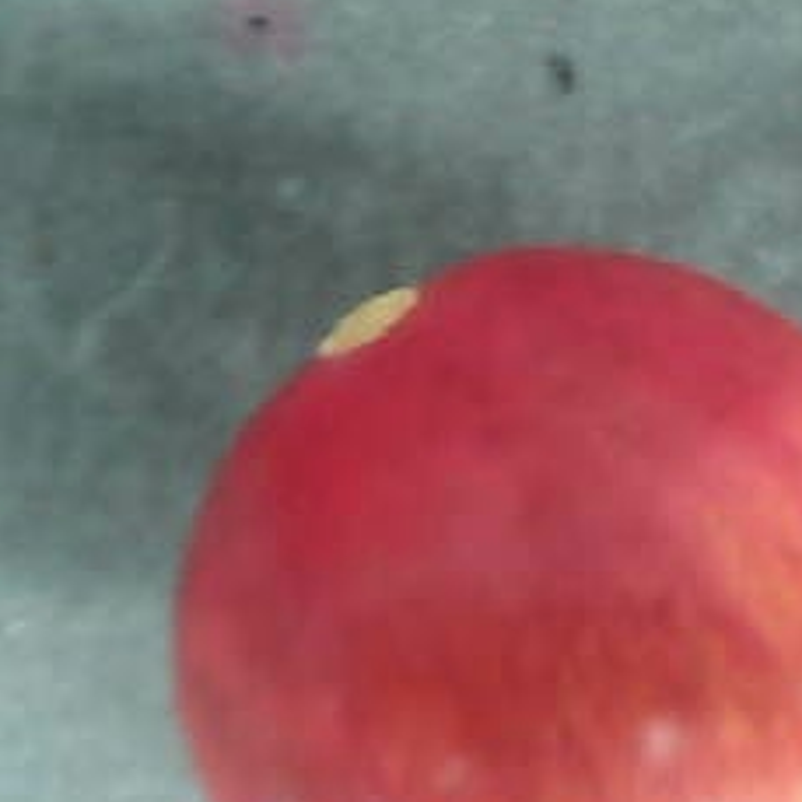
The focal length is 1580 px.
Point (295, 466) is 0.056 m above the tabletop.
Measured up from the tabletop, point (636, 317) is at 0.054 m.
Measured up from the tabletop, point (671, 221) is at 0.000 m.
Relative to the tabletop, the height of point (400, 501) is 0.064 m.
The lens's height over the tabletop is 0.198 m.
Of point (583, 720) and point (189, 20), point (583, 720) is higher.
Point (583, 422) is 0.063 m above the tabletop.
